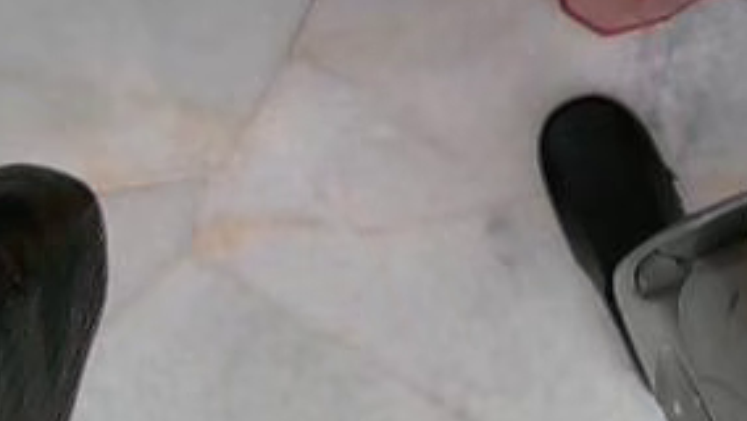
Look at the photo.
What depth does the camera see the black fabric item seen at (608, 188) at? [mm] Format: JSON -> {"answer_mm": 614}
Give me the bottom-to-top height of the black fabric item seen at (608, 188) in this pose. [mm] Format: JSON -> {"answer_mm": 39}
